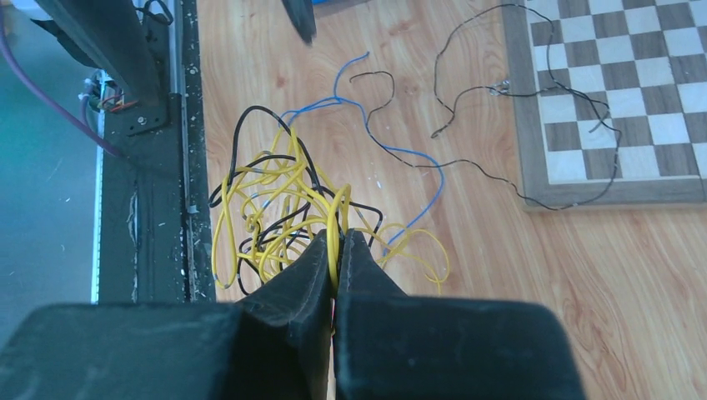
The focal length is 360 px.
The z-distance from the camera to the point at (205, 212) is 45cm.
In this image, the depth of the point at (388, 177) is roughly 40cm.
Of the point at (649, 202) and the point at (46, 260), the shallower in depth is the point at (649, 202).
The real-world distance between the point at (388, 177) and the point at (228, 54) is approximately 30cm.
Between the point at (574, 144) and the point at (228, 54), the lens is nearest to the point at (574, 144).
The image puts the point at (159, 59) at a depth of 52cm.
